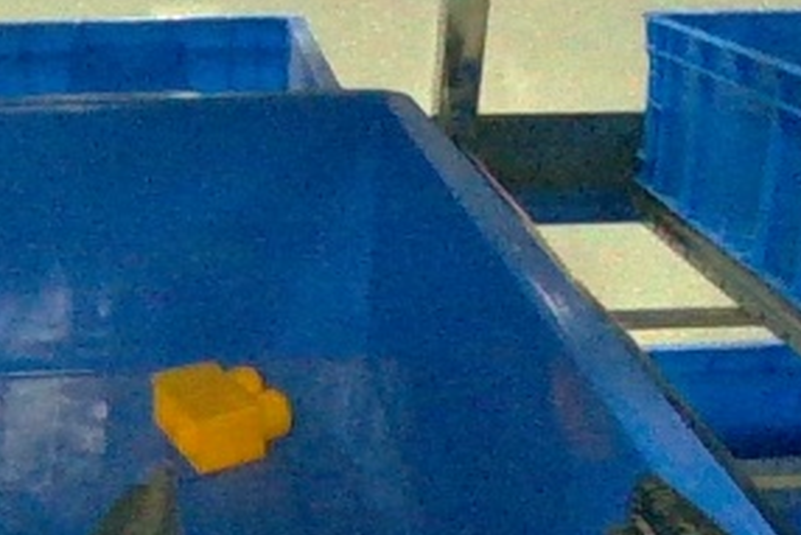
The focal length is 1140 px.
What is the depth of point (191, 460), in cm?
58.9
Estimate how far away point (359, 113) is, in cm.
63.9
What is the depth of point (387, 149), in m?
0.619
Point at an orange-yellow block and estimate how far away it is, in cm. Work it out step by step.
Location: (219, 410)
Endpoints: (152, 417), (292, 417)
Size in pixels = 292 - 152 = 140 px
True size ≈ 7.6 cm
Depth = focal length × true size / size in pixels = 1140 × 7.6 / 140 = 61.9 cm
